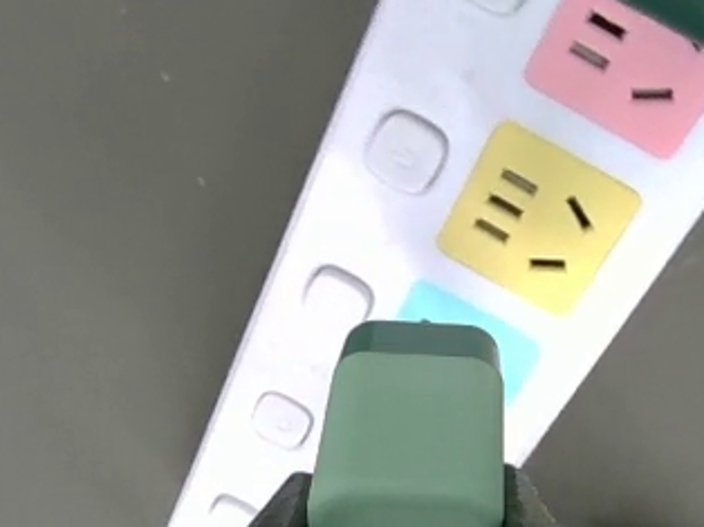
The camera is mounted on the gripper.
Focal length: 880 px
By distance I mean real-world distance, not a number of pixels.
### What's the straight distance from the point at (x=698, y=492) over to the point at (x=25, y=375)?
21.8 cm

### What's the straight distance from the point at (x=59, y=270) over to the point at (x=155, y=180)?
5.0 cm

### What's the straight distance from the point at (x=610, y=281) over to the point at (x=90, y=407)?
18.6 cm

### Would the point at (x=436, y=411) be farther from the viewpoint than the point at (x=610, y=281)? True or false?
false

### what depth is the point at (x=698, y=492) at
23.3 cm

